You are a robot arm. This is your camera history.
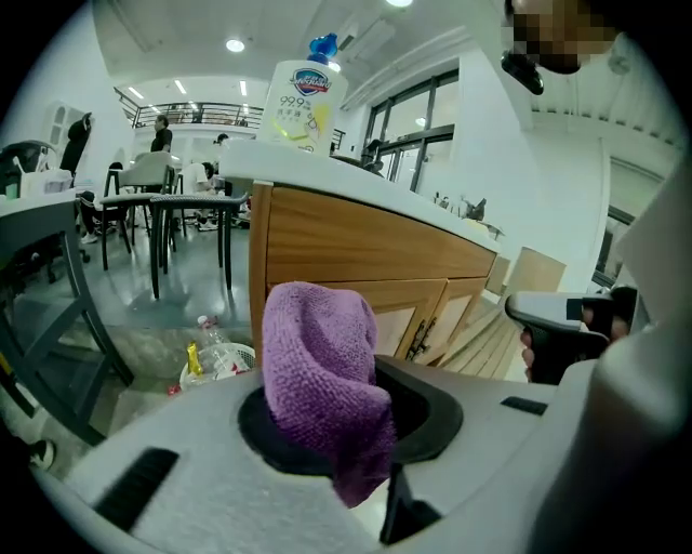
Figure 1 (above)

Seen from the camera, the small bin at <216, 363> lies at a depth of 0.390 meters.
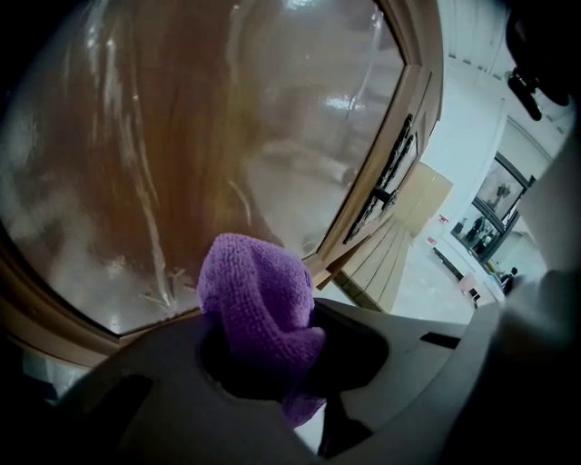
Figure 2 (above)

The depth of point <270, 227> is 0.088 meters.
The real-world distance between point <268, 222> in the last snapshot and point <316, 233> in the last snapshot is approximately 0.043 meters.
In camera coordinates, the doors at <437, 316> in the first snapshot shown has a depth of 0.295 meters.
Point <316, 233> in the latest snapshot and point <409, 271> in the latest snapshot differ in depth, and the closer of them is point <316, 233> in the latest snapshot.
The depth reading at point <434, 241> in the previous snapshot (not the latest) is 0.193 meters.
